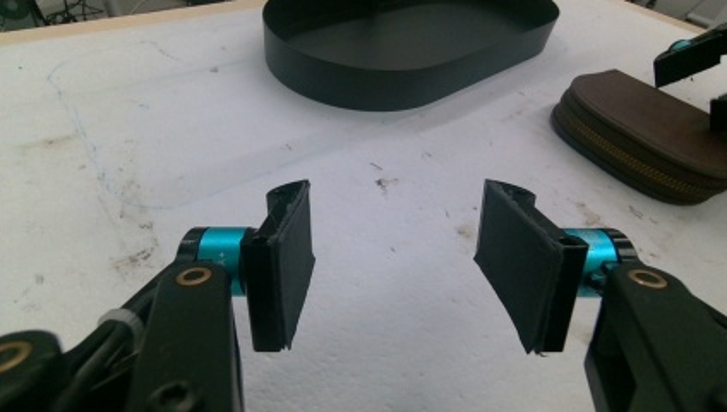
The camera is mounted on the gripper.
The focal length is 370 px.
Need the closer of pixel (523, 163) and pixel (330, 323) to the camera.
pixel (330, 323)
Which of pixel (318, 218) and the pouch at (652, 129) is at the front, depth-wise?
pixel (318, 218)
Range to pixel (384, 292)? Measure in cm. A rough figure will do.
16 cm
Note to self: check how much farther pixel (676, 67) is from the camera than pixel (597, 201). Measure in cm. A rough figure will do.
6 cm
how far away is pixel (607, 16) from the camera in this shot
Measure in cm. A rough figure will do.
45 cm
